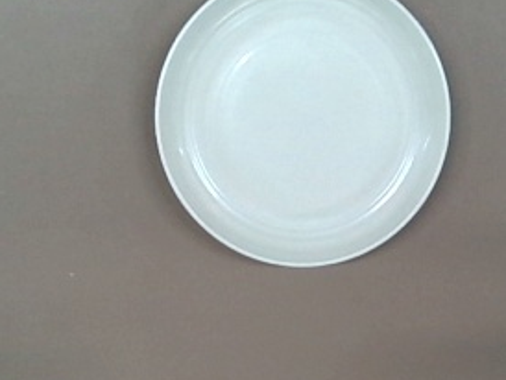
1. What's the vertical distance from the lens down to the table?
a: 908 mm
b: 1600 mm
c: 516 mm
c: 516 mm
